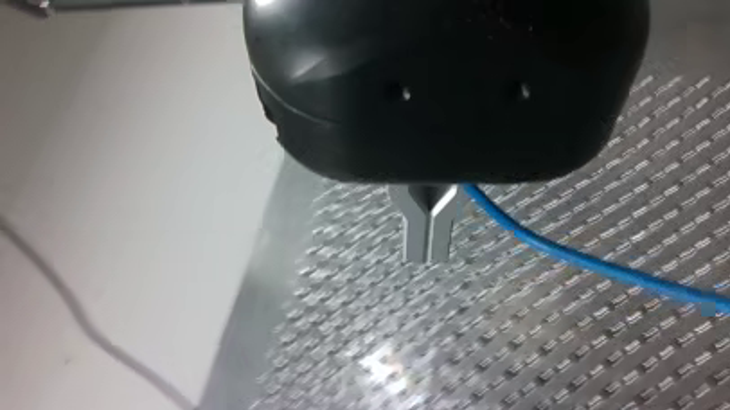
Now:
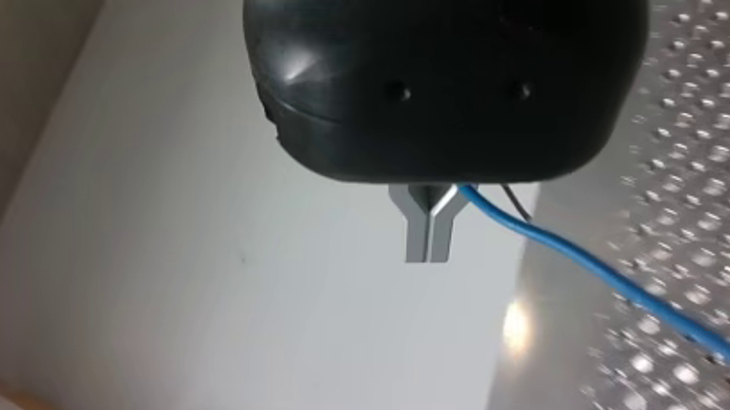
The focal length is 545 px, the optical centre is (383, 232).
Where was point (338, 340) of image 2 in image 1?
out of view
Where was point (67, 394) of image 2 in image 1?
out of view
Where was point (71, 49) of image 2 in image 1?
out of view
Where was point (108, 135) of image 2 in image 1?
out of view
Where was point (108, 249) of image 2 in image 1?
out of view
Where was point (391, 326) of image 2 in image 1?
out of view
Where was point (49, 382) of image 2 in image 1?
out of view
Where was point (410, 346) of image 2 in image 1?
out of view
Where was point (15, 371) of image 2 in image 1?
out of view
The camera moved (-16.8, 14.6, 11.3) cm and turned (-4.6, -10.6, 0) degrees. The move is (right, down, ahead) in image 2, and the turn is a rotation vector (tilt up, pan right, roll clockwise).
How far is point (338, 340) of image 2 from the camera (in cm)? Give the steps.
Same point in image 1: out of view, so can't triangulate
Depth ≈ 117.7 cm
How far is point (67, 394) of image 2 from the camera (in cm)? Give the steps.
Same point in image 1: out of view, so can't triangulate
Depth ≈ 148.2 cm
